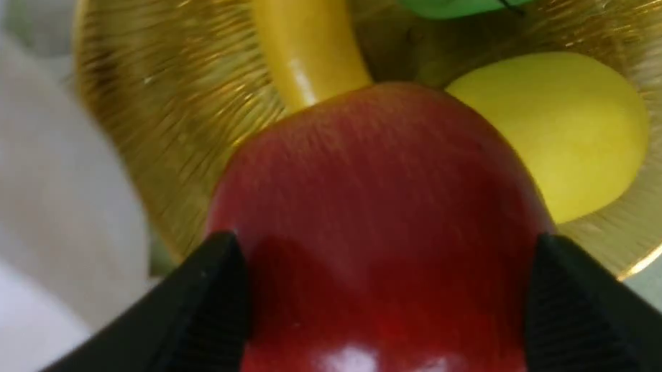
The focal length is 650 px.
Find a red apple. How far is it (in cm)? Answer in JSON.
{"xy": [379, 205], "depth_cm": 11.3}
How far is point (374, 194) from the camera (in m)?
0.11
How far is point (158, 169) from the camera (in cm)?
24.4
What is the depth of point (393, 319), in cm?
10.5
